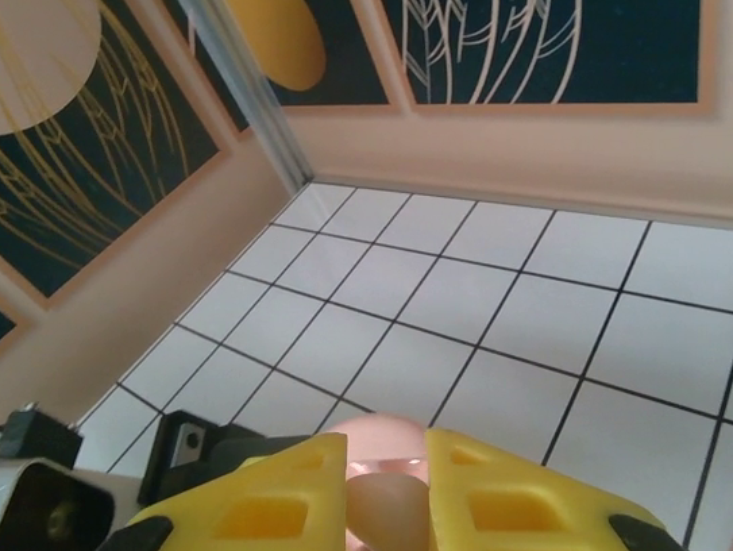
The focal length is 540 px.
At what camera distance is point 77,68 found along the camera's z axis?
0.632m

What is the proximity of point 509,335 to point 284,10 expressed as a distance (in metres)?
0.487

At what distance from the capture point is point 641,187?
1.798 feet

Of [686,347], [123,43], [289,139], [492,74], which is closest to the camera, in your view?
[686,347]

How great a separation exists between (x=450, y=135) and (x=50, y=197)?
19.25 inches

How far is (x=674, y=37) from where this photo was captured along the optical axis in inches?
16.97

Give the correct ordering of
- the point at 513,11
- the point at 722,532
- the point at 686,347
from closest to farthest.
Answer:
the point at 722,532, the point at 686,347, the point at 513,11

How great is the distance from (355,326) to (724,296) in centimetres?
34.7

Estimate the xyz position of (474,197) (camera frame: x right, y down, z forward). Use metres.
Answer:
(0.136, -0.097, 0.666)

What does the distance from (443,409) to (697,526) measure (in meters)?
0.201

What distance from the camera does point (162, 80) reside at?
710 mm

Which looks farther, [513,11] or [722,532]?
[513,11]

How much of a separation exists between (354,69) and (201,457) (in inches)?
22.61

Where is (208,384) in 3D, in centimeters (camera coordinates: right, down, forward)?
(-17.8, 12.2, 60.6)

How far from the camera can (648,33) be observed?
17.32 inches

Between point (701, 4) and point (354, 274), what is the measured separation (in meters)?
0.424

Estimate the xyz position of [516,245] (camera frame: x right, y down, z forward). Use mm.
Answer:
(164, -33, 579)

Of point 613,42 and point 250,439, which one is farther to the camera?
point 613,42

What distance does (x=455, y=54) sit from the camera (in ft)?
1.860

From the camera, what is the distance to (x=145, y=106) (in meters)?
0.699

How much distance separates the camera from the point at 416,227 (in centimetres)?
66.5

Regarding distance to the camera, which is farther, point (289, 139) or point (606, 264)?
point (289, 139)

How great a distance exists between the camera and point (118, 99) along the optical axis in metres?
0.673
